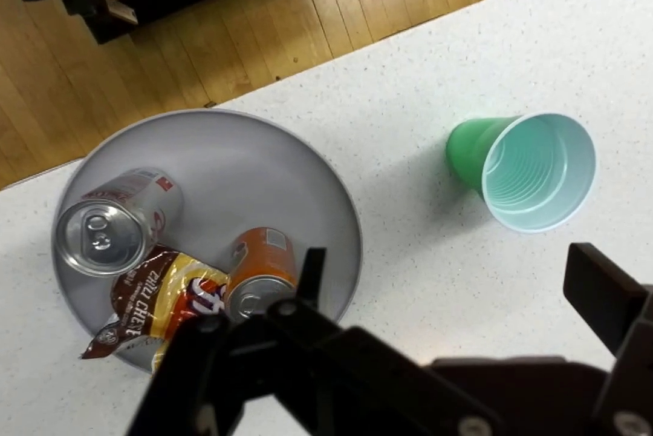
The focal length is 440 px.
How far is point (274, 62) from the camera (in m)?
1.17
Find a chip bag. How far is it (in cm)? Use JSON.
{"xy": [170, 291], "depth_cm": 39.2}
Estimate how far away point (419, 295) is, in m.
0.47
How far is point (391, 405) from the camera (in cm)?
7.4
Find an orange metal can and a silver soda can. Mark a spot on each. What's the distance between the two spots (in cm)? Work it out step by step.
Orange metal can: at (262, 274), depth ≈ 31.2 cm
Silver soda can: at (111, 226), depth ≈ 28.4 cm
Difference in the image plane ≈ 9.7 cm
Depth difference = 31.2 - 28.4 = 2.8 cm
Total distance = sqrt(difference in the image plane^2 + depth difference^2) = sqrt(9.7^2 + 2.8^2) = 10.1 cm
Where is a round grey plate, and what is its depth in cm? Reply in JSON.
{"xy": [256, 180], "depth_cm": 39.6}
